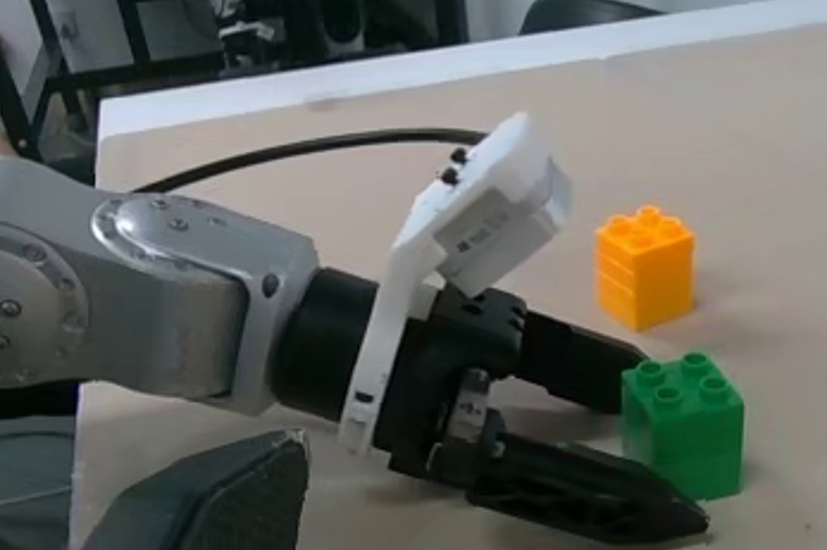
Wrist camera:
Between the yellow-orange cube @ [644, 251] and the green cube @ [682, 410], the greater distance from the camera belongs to the yellow-orange cube.
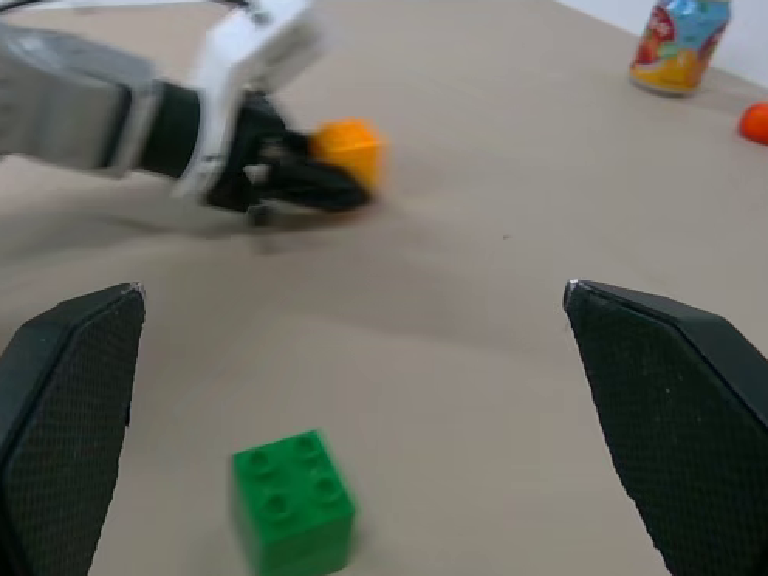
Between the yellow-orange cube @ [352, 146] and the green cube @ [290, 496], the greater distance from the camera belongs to the yellow-orange cube.
